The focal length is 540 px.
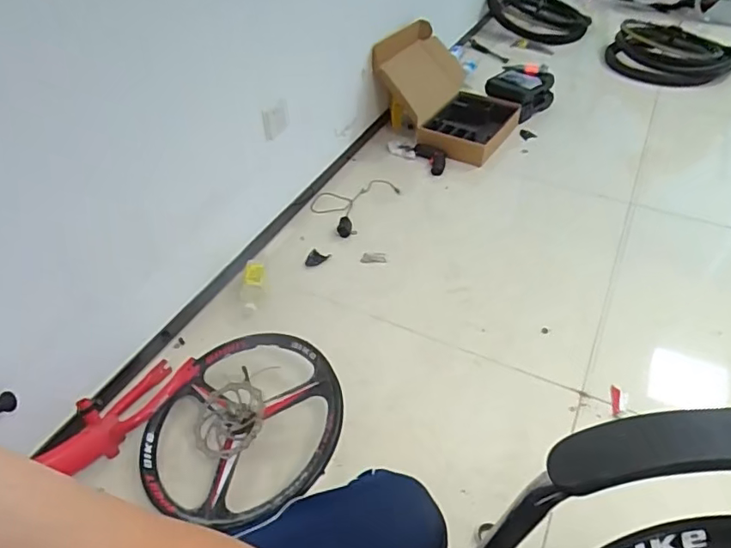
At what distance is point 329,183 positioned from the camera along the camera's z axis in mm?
1768

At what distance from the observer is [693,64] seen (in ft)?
7.452

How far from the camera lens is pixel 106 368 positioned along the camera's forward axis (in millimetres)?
1115

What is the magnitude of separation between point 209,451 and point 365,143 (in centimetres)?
132.1

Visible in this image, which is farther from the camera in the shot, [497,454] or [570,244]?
[570,244]

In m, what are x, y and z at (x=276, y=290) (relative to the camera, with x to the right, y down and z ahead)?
(-0.240, 0.045, 1.434)

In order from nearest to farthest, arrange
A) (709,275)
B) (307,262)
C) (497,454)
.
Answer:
1. (497,454)
2. (709,275)
3. (307,262)

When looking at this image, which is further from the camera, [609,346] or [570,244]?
[570,244]

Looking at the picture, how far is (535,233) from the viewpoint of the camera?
1587mm

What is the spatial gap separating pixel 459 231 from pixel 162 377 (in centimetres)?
92.3

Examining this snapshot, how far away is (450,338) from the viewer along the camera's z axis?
1427 millimetres

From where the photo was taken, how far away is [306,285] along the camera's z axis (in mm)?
1468

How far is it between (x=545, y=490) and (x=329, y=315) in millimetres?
990

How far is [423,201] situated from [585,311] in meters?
0.617

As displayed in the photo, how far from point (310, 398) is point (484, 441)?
36.1 cm

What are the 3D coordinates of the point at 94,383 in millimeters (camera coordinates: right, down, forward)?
(-552, 223, 1091)

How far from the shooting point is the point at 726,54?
235.0 centimetres

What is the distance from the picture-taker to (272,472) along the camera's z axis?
1.052m

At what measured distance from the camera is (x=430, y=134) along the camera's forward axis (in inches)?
76.83

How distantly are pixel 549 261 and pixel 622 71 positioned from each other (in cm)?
151.1

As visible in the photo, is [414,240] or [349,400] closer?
[349,400]

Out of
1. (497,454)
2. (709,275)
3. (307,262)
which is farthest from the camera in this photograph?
(307,262)

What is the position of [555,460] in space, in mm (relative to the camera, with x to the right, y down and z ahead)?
(152, 149, 428)
